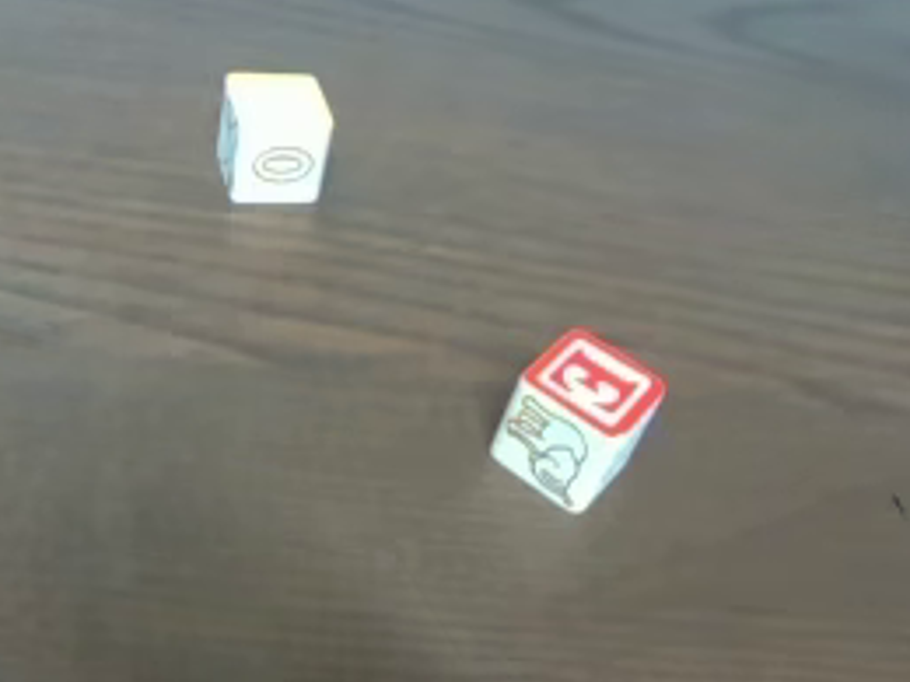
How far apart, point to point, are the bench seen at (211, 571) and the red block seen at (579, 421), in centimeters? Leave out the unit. 9.8
